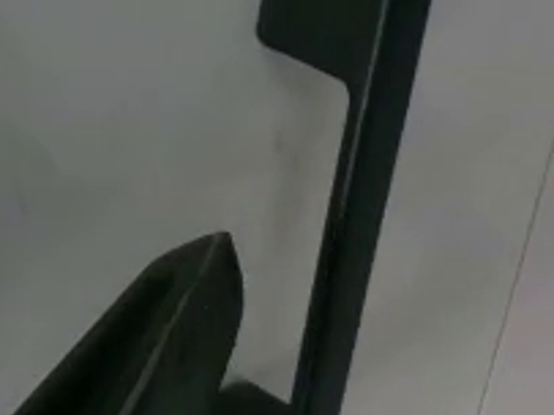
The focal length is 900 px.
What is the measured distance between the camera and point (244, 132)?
0.546 feet

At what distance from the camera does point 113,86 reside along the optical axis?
14.6 centimetres

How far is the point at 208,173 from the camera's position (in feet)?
0.538

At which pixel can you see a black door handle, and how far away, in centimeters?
[334, 214], 15.3 centimeters

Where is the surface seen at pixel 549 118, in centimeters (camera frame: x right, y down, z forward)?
(7.4, -2.5, 24.0)

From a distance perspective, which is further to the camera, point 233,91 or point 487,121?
point 487,121

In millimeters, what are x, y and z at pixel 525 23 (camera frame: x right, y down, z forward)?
(60, -45, 217)

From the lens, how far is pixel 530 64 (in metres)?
0.224

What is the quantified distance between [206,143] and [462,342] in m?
0.120

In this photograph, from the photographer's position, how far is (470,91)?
0.209 m

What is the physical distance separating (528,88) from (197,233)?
0.341ft

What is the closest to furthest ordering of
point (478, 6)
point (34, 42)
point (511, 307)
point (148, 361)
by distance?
point (148, 361)
point (34, 42)
point (478, 6)
point (511, 307)

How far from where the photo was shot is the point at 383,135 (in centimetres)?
15.0

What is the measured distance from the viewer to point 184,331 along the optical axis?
11.1cm

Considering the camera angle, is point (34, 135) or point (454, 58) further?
point (454, 58)

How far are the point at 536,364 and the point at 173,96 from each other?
188 millimetres

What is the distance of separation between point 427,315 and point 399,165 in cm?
4.9

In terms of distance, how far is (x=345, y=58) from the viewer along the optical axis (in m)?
0.152
